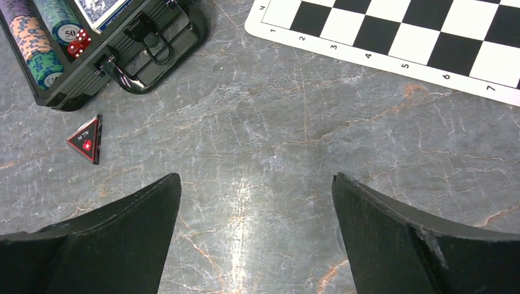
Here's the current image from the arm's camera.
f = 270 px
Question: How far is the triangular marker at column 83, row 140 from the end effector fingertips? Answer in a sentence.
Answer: The Euclidean distance from the gripper fingertips to the triangular marker at column 83, row 140 is 12.6 inches.

